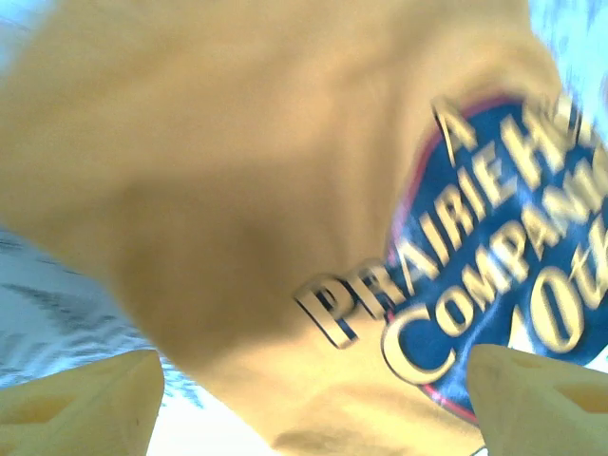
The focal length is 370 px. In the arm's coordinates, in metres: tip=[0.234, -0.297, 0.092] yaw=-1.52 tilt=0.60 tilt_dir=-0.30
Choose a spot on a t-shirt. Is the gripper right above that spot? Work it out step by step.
T-shirt: pixel (328, 197)
Where the gripper would land: (275, 323)
Gap right in the image ≈ 0.023 m
Gap up in the image ≈ 0.056 m
Image right, in the arm's axes = (cos(yaw), sin(yaw)) = (cos(-1.52), sin(-1.52)) = (0.051, -0.999)
Image up, in the arm's axes = (-sin(yaw), cos(yaw)) = (0.999, 0.051)
Move = gap right × image right + gap up × image up = 0.023 × (0.051, -0.999) + 0.056 × (0.999, 0.051) = (0.057, -0.020) m
Goal = tip + move = (0.234, -0.297) + (0.057, -0.020) = (0.291, -0.317) m
Length of the move = √(0.057² + (-0.020)²) = 0.060 m
Lined up (within 0.02 m)? 0.060 ≥ 0.02, so no
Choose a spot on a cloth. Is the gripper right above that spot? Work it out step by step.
Cloth: pixel (283, 385)
Where the gripper would land: (275, 323)
Gap right in the image ≈ 0.004 m
Gap up in the image ≈ -0.029 m
Image right, in the arm's axes = (cos(yaw), sin(yaw)) = (cos(-1.52), sin(-1.52)) = (0.051, -0.999)
Image up, in the arm's axes = (-sin(yaw), cos(yaw)) = (0.999, 0.051)
Move = gap right × image right + gap up × image up = 0.004 × (0.051, -0.999) + (-0.029) × (0.999, 0.051) = (-0.029, -0.005) m
Goal = tip + move = (0.234, -0.297) + (-0.029, -0.005) = (0.205, -0.302) m
Length of the move = √((-0.029)² + (-0.005)²) = 0.029 m
Lined up (within 0.02 m)? 0.029 ≥ 0.02, so no
